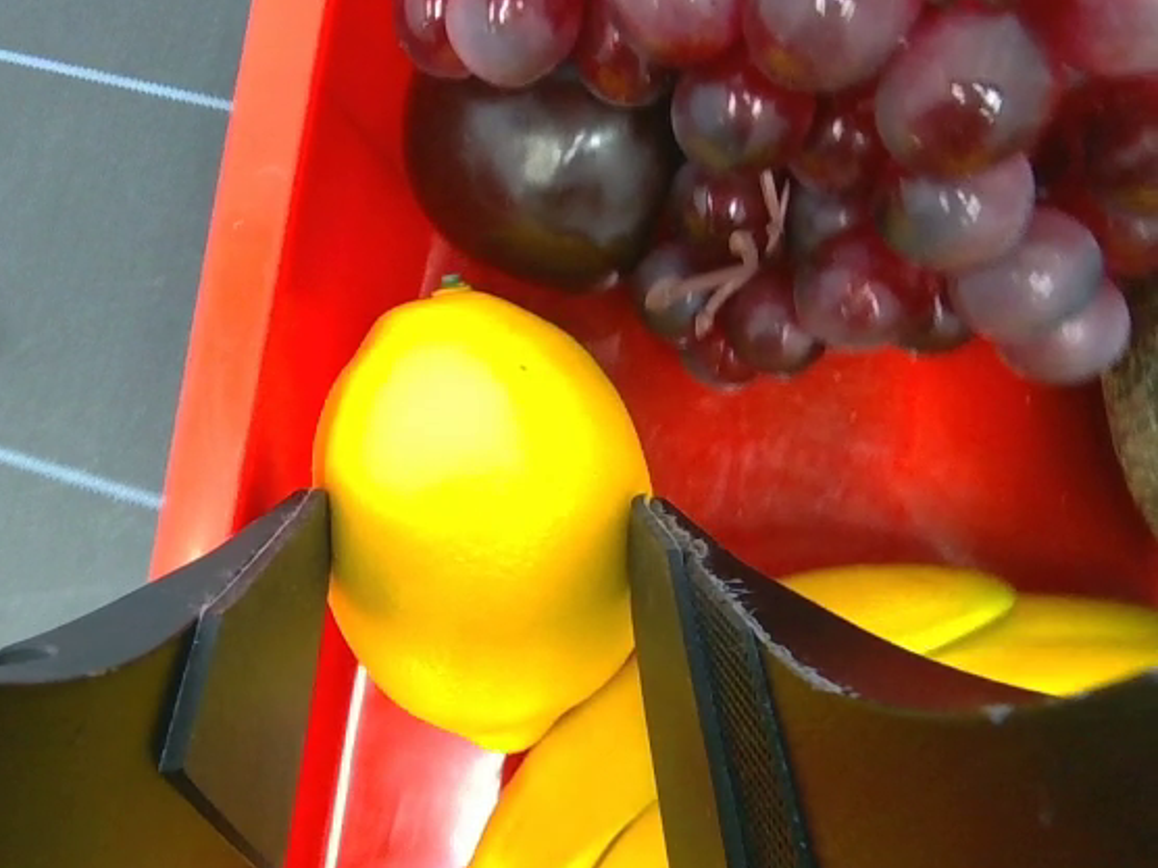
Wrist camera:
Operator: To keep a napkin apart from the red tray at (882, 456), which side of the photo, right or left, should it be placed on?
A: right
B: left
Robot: B: left
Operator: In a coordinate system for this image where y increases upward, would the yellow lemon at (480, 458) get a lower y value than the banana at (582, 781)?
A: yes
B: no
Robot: B: no
